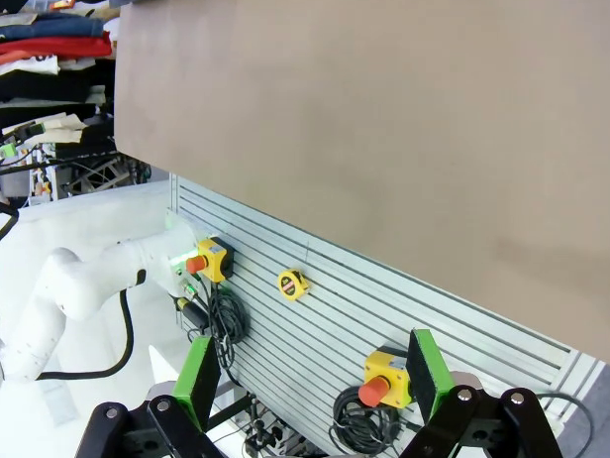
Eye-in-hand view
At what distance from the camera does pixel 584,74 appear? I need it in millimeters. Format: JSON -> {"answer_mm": 212}
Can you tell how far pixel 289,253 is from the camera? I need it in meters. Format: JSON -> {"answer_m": 0.700}
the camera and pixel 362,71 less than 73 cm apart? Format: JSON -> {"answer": true}
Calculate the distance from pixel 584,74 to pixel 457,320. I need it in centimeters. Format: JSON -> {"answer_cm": 38.1}
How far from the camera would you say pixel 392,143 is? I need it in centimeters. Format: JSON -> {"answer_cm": 35.6}
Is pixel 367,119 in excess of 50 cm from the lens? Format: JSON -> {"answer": false}
